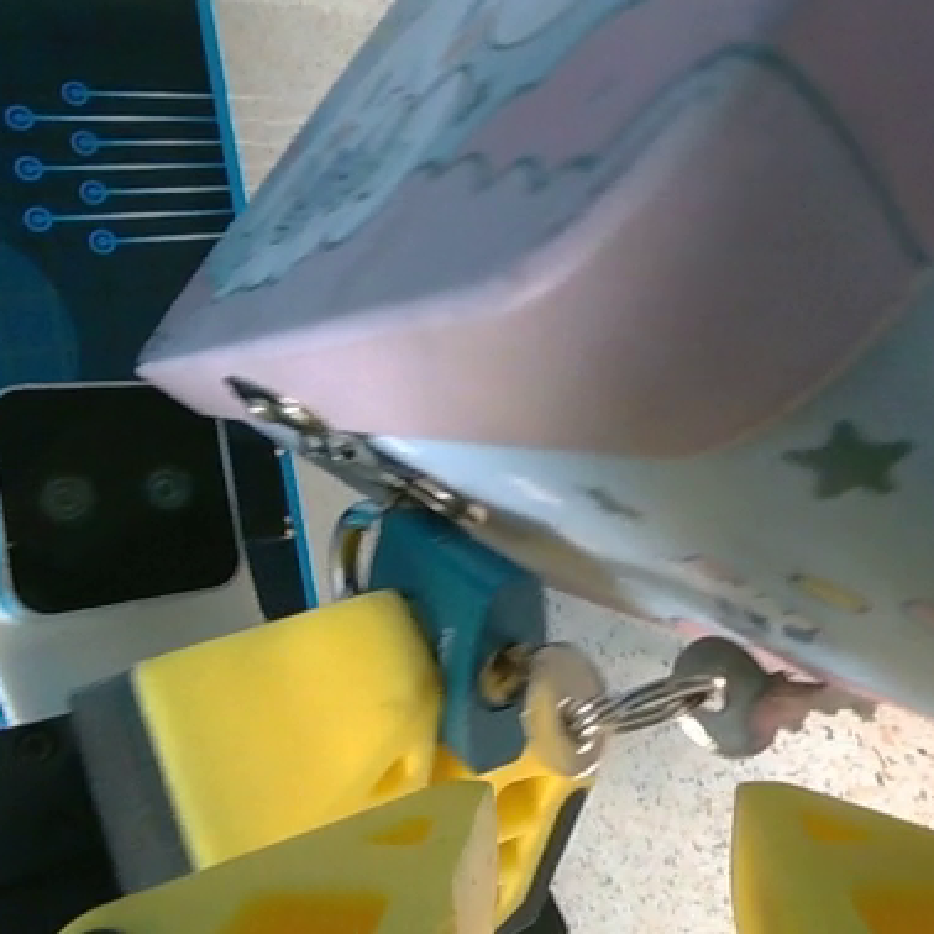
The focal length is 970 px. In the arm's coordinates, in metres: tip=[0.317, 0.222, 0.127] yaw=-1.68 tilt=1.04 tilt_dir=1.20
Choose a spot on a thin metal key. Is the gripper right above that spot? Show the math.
Thin metal key: at (757, 705)
Going straight down, the gripper lands at: (756, 776)
Gap right in the picture ≈ -0.001 m
Gap up in the picture ≈ 0.008 m
Picture right, in the arm's axes = (cos(yaw), sin(yaw)) = (cos(-1.68), sin(-1.68)) = (-0.109, -0.994)
Picture up, in the arm's axes = (-sin(yaw), cos(yaw)) = (0.994, -0.109)
Move = gap right × picture right + gap up × picture up = -0.001 × (-0.109, -0.994) + 0.008 × (0.994, -0.109) = (0.008, 0.000) m
New position = tip + move = (0.317, 0.222) + (0.008, 0.000) = (0.325, 0.222) m
Distance to move = √(0.008² + 0.000²) = 0.008 m
Lined up (within 0.02 m)? 0.008 < 0.02, so yes
